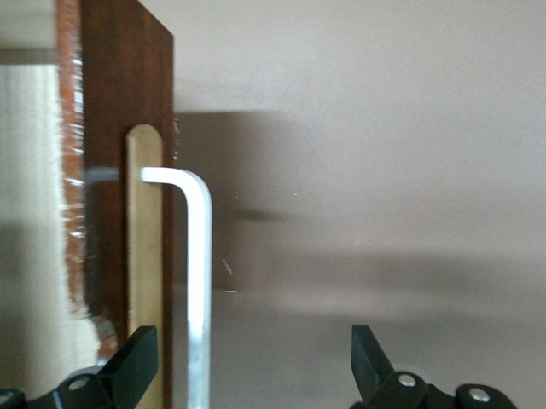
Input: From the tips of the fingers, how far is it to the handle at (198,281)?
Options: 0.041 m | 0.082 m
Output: 0.041 m
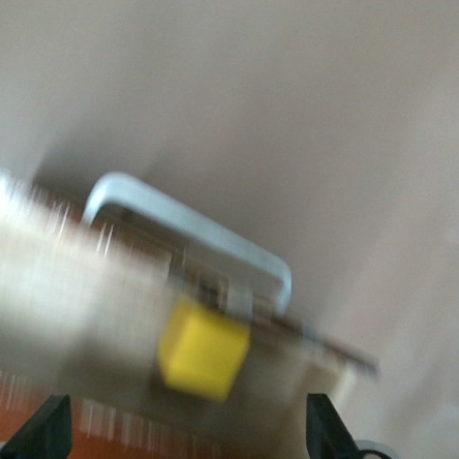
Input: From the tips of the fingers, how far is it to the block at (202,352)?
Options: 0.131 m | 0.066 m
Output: 0.131 m
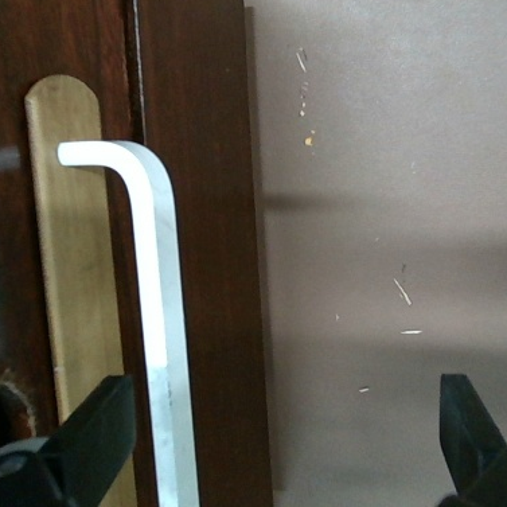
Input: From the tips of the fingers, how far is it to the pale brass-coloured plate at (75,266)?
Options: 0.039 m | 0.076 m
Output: 0.076 m
